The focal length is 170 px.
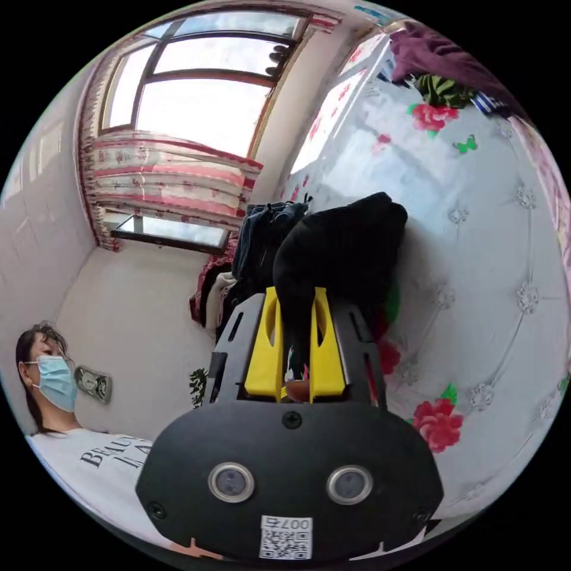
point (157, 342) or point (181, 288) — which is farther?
point (181, 288)

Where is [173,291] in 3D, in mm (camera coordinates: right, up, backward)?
(-1495, -20, -1918)

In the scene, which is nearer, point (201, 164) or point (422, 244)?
point (422, 244)

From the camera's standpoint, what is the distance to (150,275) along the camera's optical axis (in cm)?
187.6

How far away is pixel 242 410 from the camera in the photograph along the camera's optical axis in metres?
0.047

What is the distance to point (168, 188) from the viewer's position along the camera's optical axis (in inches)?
53.88

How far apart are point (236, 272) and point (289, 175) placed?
107.4 centimetres

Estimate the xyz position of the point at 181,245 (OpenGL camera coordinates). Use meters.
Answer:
(-1.200, 0.507, -1.646)

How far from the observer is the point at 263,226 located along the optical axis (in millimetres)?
582

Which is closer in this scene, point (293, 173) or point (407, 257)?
point (407, 257)

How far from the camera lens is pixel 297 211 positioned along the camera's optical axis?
0.608 m

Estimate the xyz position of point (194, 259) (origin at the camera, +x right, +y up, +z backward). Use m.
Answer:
(-1.417, 0.473, -2.320)

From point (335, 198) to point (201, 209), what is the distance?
1721 mm

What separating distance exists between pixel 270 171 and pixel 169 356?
7.183ft

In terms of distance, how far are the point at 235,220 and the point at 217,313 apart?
4.247 ft

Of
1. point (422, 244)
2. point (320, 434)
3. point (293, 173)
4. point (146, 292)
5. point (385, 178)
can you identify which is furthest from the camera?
point (146, 292)

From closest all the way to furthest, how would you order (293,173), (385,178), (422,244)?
1. (422,244)
2. (385,178)
3. (293,173)

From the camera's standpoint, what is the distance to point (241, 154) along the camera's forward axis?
1343 mm

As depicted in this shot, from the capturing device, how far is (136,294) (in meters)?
1.649

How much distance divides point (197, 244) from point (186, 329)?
999 mm

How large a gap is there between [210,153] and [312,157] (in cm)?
112.6

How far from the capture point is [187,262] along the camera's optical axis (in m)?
2.259

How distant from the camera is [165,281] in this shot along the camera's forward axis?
1.942 metres
